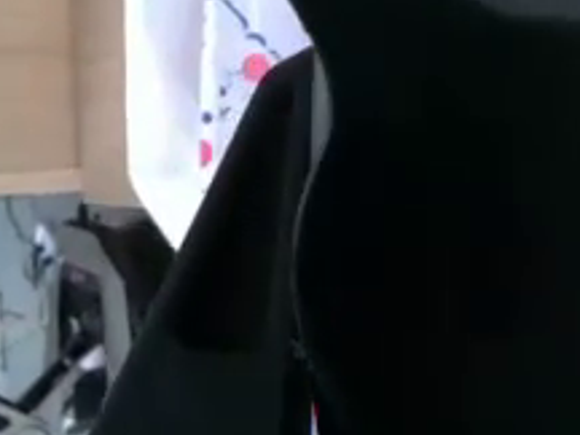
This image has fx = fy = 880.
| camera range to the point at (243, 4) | 42.3 cm |
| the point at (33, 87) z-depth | 85.3 cm |
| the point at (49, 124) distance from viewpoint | 86.6 cm |
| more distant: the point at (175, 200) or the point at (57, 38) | the point at (57, 38) |
